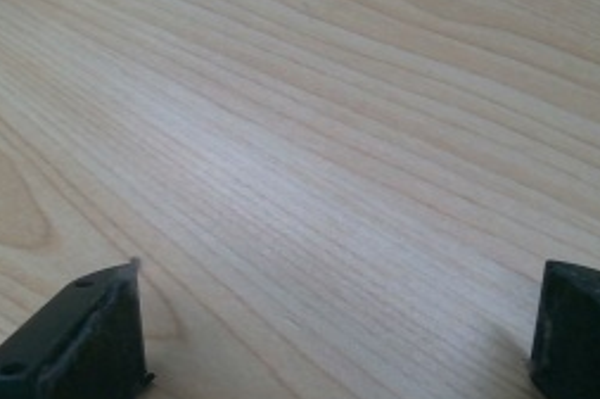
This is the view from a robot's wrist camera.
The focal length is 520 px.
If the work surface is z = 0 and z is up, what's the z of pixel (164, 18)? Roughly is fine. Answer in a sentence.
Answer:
Its height is 0.00 m.
